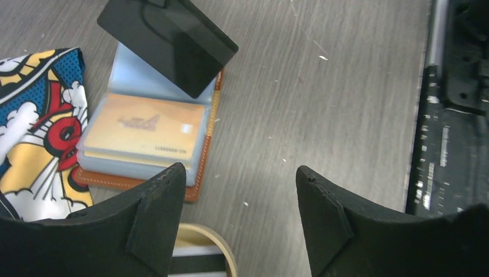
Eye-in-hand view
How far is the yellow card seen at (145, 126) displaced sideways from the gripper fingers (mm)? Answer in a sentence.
In the left-right direction, the yellow card seen at (145, 126) is displaced from the claw by 78 millimeters to the left.
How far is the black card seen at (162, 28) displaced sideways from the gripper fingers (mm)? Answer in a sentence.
In the left-right direction, the black card seen at (162, 28) is displaced from the claw by 54 millimeters to the left.
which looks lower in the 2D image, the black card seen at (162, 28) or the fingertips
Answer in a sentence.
In the 2D image, the fingertips appear lower than the black card seen at (162, 28).
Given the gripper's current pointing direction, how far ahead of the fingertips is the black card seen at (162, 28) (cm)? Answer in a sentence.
Moving straight along its axis, the tool tip reaches the level of the black card seen at (162, 28) after 8.6 centimeters.
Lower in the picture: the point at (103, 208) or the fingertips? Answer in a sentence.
In the picture, the point at (103, 208) appears lower than the fingertips.
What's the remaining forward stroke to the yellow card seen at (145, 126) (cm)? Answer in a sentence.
Along the tool axis, the yellow card seen at (145, 126) sits beyond the tool tip by 5.5 centimeters.
